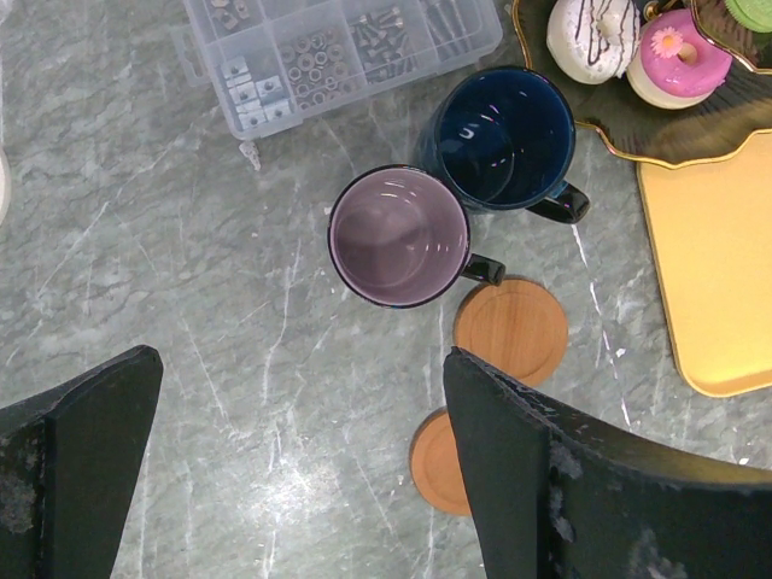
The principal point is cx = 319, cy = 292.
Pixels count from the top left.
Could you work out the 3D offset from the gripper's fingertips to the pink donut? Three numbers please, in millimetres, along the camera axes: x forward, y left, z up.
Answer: [219, -270, 169]
